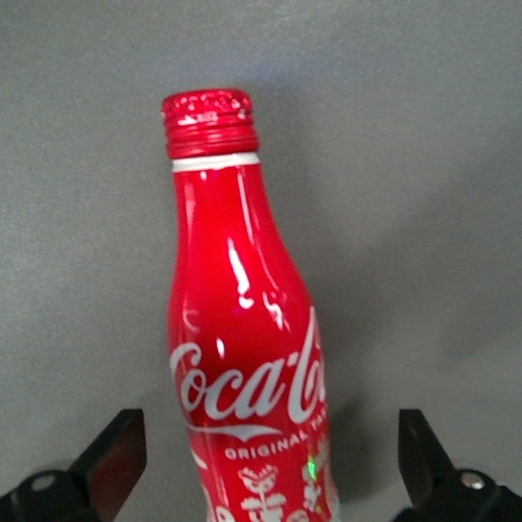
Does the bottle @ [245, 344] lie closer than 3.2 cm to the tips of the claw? no
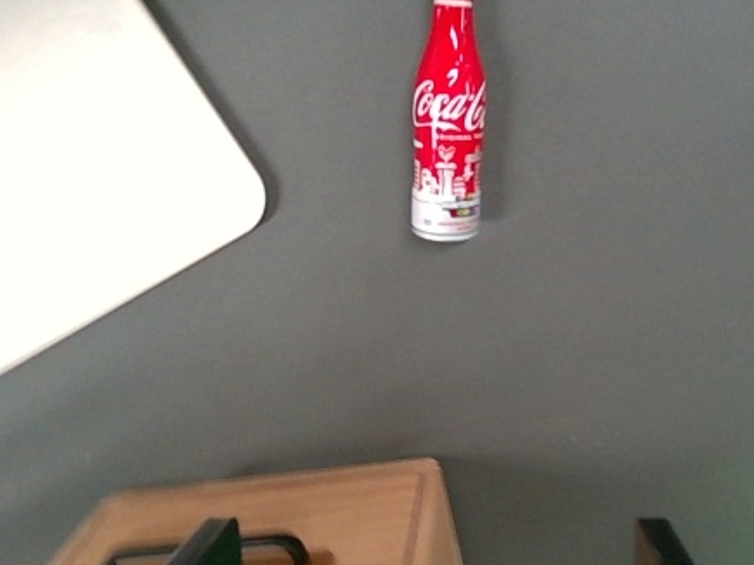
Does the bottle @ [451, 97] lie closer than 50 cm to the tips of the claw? yes
